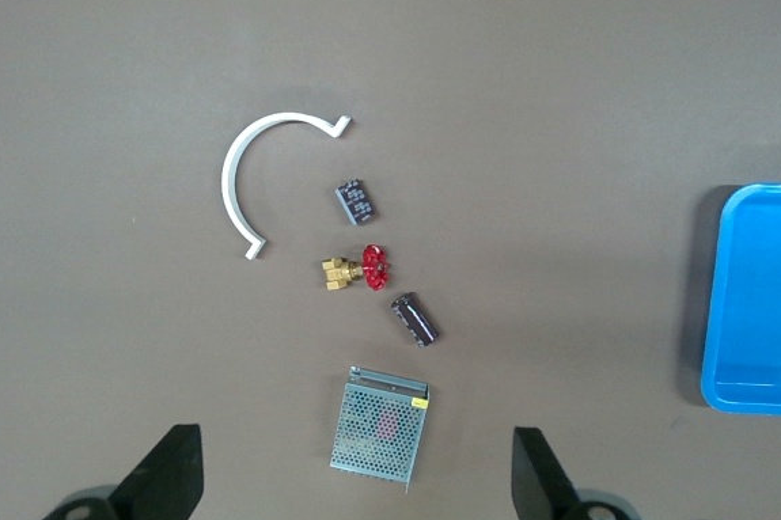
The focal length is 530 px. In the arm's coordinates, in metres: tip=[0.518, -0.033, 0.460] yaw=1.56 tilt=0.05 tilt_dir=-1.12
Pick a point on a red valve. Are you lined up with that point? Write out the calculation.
Red valve: at (375, 265)
Spot straight below the gripper: (400, 265)
Gap right in the picture ≈ -0.026 m
Gap up in the picture ≈ 0.006 m
Picture right, in the arm's axes = (cos(yaw), sin(yaw)) = (cos(1.56), sin(1.56)) = (0.011, 1.000)
Picture up, in the arm's axes = (-sin(yaw), cos(yaw)) = (-1.000, 0.011)
Move = gap right × picture right + gap up × picture up = -0.026 × (0.011, 1.000) + 0.006 × (-1.000, 0.011) = (-0.006, -0.026) m
Target = tip + move = (0.518, -0.033) + (-0.006, -0.026) = (0.512, -0.059) m
Distance to move = √((-0.006)² + (-0.026)²) = 0.027 m
Lined up (within 0.02 m)? 0.027 ≥ 0.02, so no
